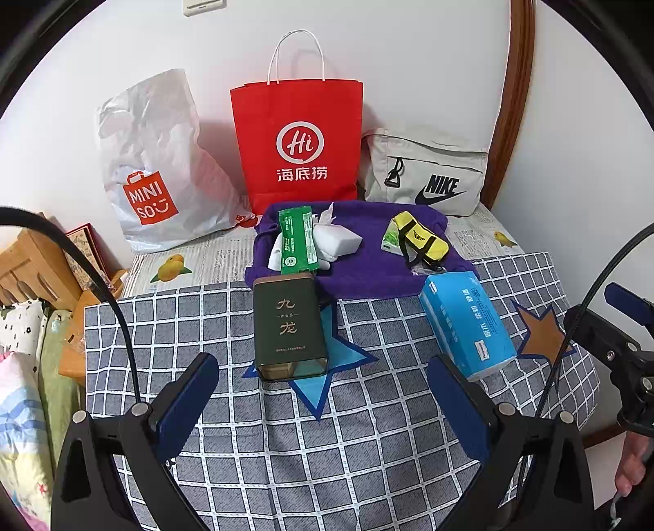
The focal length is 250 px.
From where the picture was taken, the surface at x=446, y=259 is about 16.0 inches away.
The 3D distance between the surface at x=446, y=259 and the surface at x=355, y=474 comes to 14.4 inches.
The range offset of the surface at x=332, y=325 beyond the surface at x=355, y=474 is 4.9 inches.
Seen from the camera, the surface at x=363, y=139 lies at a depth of 18.8 inches.
